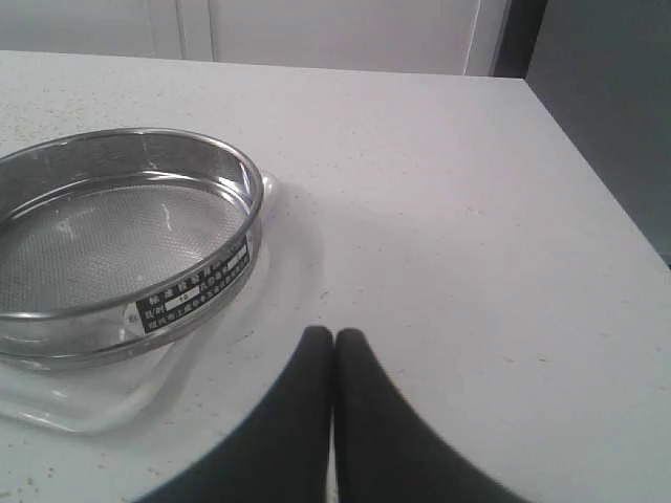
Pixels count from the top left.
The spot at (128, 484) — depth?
approximately 0.246 m
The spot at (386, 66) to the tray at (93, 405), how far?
approximately 0.865 m
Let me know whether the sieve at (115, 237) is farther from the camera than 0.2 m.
yep
